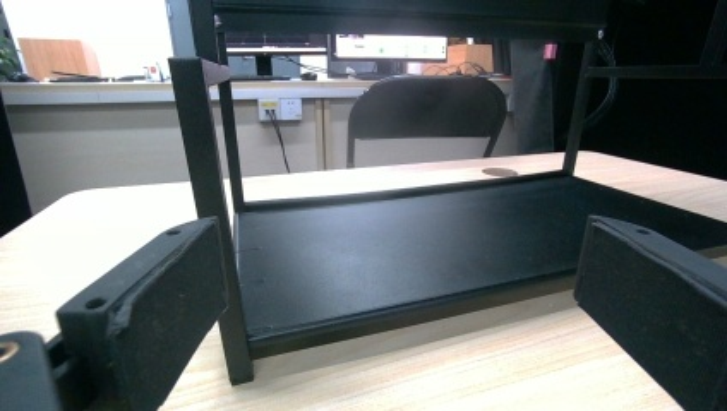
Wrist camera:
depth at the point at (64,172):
133.6 cm
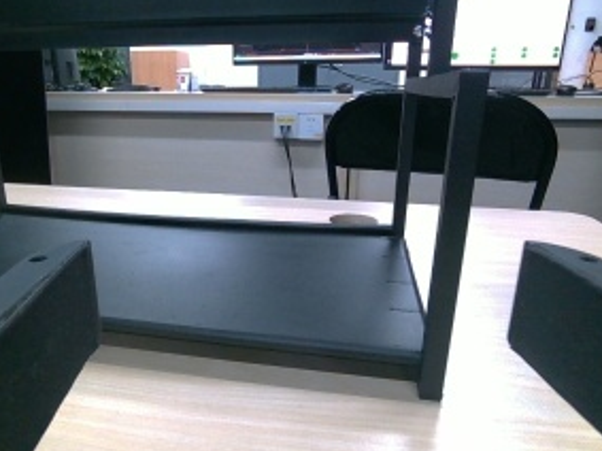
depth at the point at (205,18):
34.0 cm
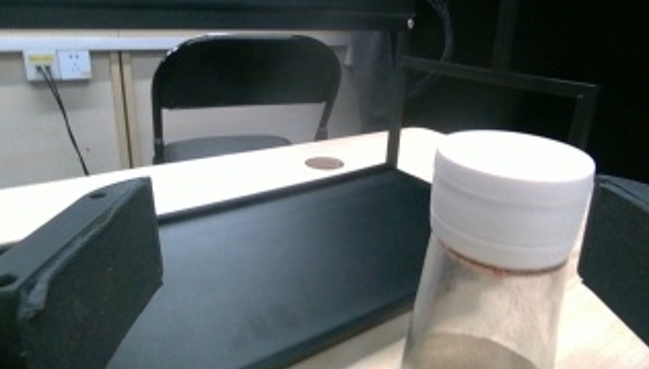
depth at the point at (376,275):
34.7 cm
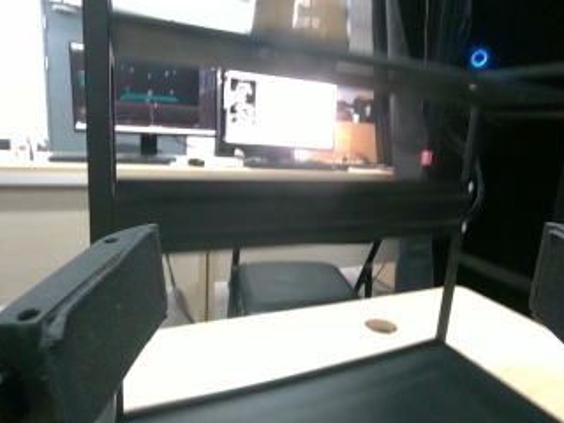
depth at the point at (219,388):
39.7 cm
